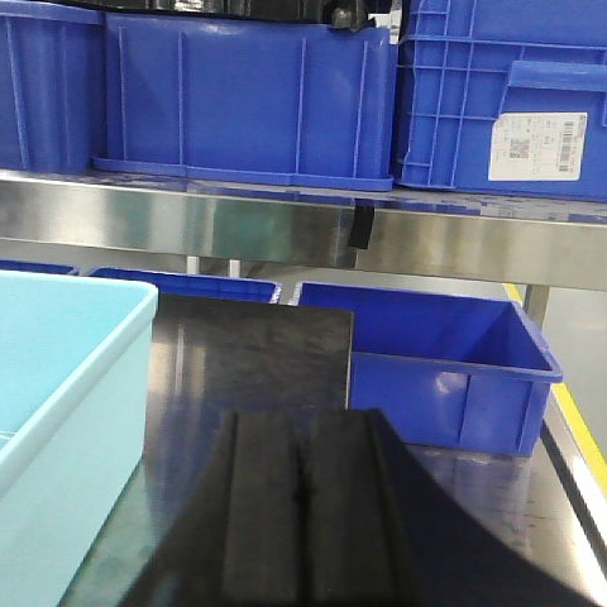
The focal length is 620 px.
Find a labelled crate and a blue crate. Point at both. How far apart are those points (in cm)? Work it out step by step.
Labelled crate: at (230, 100), depth ≈ 71.4 cm
Blue crate: at (458, 369), depth ≈ 106.0 cm
Gap in the image plane ≈ 49.9 cm
Depth gap = 106.0 - 71.4 = 34.6 cm
Distance = √(gap in the image plane² + depth gap²) = √(49.9² + 34.6²) = 60.7 cm
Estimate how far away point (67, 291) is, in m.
0.346
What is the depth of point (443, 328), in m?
1.303
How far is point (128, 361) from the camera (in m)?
0.301
